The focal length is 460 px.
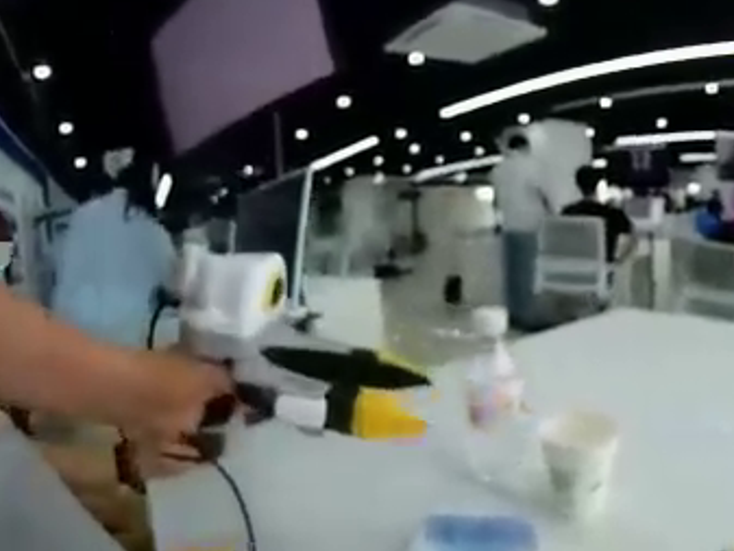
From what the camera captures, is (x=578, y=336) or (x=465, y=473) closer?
(x=465, y=473)

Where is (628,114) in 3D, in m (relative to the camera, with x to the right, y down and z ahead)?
(3.022, -2.128, 4.784)

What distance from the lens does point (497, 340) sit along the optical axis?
42.5cm

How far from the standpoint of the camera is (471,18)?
289.5 cm

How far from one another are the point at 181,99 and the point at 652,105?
18.017 feet

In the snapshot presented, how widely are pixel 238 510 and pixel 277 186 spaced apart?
1.990ft

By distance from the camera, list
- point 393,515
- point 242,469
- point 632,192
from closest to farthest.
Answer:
point 393,515, point 242,469, point 632,192

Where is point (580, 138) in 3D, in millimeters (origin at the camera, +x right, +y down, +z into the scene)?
(2388, -1708, 4869)

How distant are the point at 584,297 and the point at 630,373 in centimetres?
232.8

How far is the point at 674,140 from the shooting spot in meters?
4.44

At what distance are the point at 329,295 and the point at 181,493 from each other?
5.532ft

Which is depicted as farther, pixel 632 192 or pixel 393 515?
pixel 632 192

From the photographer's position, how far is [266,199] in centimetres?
91.9

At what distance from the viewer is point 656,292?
125.68 inches

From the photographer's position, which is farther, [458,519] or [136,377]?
[458,519]

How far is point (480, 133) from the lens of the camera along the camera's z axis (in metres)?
5.11

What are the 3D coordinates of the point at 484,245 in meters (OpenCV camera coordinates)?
(1.257, -0.346, 4.899)

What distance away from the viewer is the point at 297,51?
2.260 feet

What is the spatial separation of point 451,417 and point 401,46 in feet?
11.29

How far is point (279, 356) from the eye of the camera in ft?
1.14

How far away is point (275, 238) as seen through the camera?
2.821ft

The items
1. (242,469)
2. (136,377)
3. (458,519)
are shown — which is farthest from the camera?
(242,469)

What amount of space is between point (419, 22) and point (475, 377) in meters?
3.25
